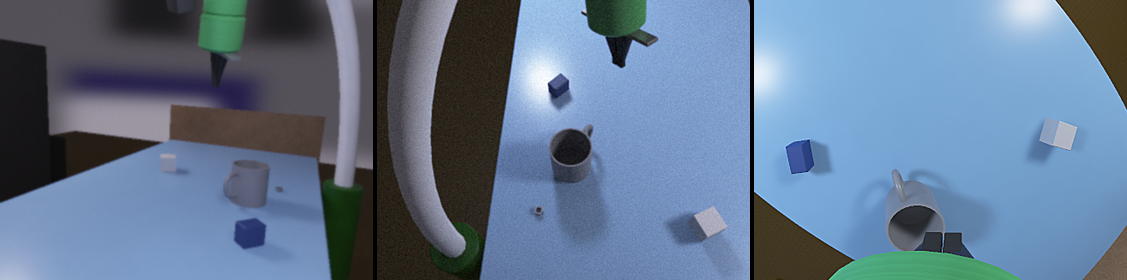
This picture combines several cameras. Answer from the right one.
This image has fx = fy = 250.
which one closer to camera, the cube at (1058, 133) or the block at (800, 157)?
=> The block is closest.
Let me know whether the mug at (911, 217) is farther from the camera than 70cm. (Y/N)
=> N
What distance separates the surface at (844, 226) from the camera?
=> Looks like 38.0cm.
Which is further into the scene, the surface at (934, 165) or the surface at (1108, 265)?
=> It would be the surface at (1108, 265).
